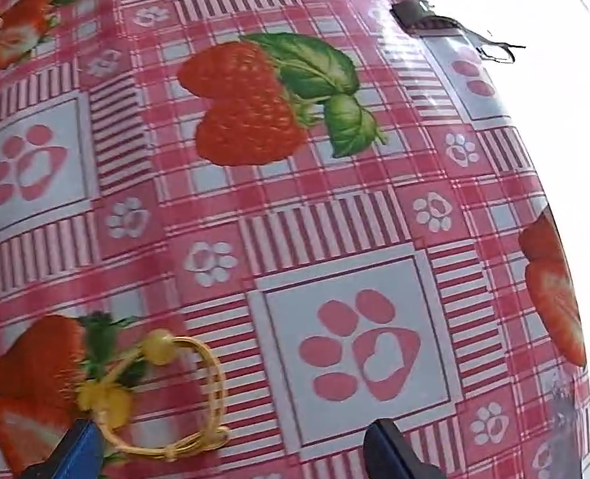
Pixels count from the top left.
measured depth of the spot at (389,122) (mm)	184
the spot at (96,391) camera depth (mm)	136
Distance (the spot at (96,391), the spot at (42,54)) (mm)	195
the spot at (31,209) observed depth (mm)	158
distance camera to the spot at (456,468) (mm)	141
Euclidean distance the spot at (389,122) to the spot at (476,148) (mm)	47
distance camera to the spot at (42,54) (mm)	187
